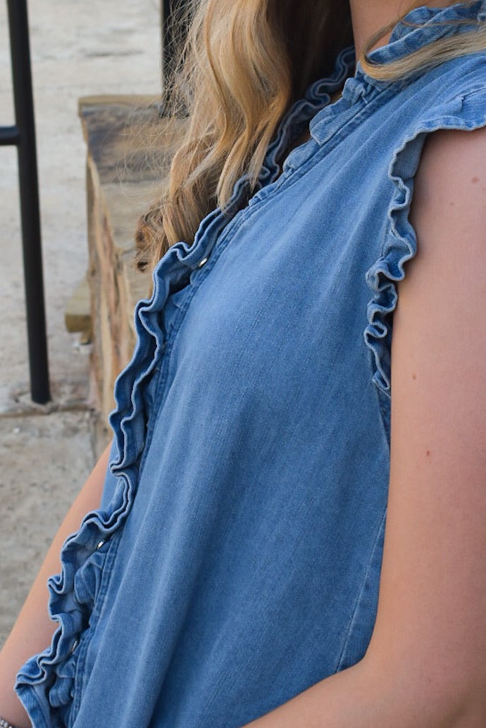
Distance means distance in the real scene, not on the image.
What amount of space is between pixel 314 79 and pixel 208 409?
520 mm

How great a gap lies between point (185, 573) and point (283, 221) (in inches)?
12.8

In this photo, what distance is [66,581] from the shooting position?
149 cm

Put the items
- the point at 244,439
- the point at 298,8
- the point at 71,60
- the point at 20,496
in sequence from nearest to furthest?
1. the point at 244,439
2. the point at 298,8
3. the point at 20,496
4. the point at 71,60

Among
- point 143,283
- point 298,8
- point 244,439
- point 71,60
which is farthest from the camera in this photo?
point 71,60

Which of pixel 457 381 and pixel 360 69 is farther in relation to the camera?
pixel 360 69

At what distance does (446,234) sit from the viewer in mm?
1053

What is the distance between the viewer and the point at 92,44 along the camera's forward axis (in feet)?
20.6

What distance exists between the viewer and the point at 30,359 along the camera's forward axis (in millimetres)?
3371

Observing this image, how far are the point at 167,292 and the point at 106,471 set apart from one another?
267 millimetres

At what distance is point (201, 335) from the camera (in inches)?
49.6

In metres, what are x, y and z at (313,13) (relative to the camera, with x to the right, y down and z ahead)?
(0.08, -0.39, 1.58)

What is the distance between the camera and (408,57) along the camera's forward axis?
123cm

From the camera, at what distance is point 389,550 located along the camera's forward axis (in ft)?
3.63

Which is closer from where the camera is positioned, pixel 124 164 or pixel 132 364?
pixel 132 364

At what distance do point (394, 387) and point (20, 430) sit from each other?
2.33 m

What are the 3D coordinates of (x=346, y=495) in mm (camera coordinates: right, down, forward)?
(86, 109, 1221)

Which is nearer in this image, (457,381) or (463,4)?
(457,381)

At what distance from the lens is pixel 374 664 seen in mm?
1125

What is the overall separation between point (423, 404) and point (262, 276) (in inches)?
8.6

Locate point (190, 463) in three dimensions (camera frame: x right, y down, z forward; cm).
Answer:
(-5, 9, 127)

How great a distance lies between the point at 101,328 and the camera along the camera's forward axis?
3.24m

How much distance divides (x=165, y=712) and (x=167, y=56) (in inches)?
82.8
